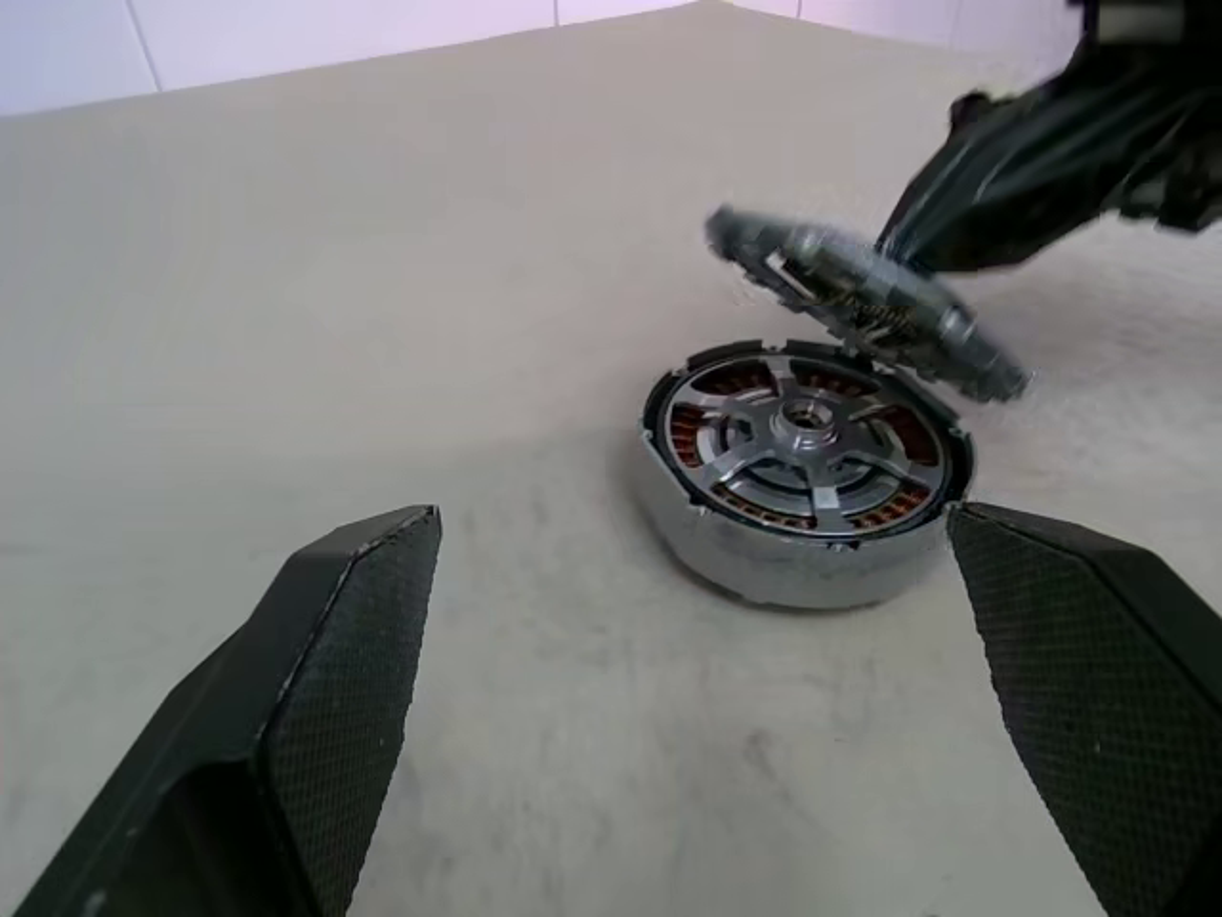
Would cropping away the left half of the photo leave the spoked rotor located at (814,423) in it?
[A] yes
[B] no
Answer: [A]
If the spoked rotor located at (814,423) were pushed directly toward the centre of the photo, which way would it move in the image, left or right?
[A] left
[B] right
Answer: [A]
